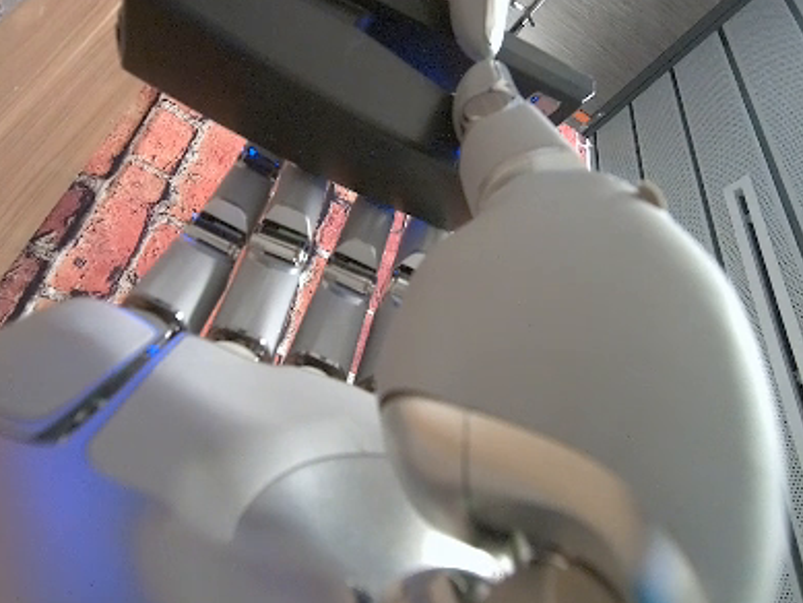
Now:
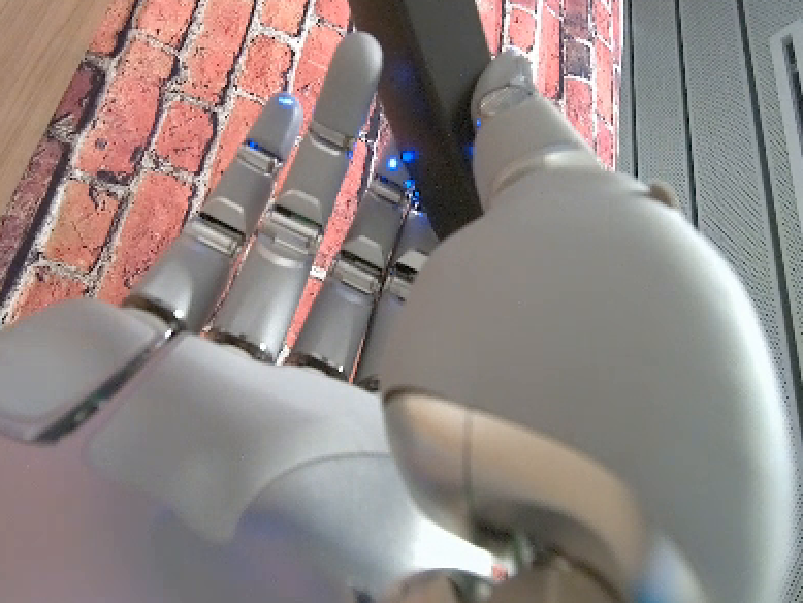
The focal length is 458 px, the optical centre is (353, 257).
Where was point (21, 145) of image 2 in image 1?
out of view
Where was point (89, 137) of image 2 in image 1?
[69, 255]
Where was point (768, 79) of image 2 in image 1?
[726, 225]
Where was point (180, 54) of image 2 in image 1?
[172, 180]
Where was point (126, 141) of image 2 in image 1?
[106, 261]
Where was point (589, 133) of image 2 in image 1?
hidden
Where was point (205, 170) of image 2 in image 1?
hidden
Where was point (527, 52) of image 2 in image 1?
hidden
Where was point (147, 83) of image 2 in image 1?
[136, 205]
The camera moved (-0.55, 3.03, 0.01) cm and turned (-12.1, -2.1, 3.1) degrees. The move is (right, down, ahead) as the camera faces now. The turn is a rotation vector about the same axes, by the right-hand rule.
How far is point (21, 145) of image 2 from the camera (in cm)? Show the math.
In image 1: out of view, so can't triangulate
Estimated depth ≈ 45.9 cm
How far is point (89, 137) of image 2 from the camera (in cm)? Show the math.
In image 1: (69, 255)
Lens distortion: small, but non-square pixels can throw off triangulation
Estimated depth ≈ 51.6 cm
